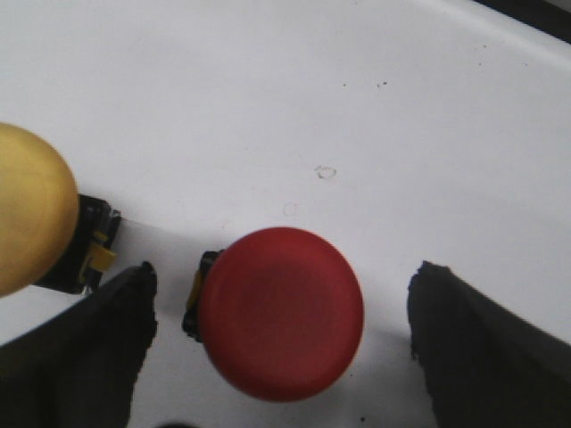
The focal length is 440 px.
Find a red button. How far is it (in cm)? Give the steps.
Pixel: (281, 324)
Edge pixels: (228, 247), (334, 382)
Span in pixels = √((334 - 228)² + (382 - 247)²) = 172 px
True span ≈ 3.9 cm
Distance = focal length × true span / span in pixels = 440 × 3.9 / 172 = 10.0 cm
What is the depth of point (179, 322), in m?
0.164
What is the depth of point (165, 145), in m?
0.178
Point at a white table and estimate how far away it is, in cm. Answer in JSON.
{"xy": [268, 107], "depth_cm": 19.3}
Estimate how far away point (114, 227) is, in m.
0.149
